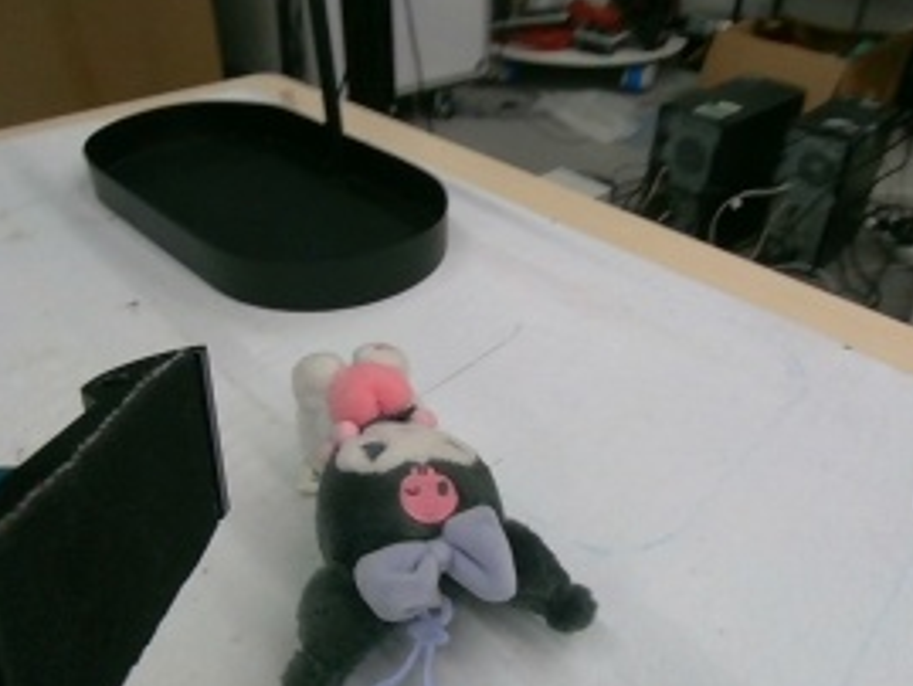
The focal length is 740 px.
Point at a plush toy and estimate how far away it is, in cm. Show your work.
Position in the image: (425, 548)
Opposite edges: (301, 640), (493, 483)
Span in pixels = √((493 - 301)² + (640 - 483)²) = 248 px
Physical span ≈ 7.4 cm
Distance from the camera = focal length · physical span / span in pixels = 740 · 7.4 / 248 = 22.1 cm
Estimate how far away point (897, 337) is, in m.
0.426
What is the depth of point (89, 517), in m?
0.066
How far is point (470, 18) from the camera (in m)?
2.401
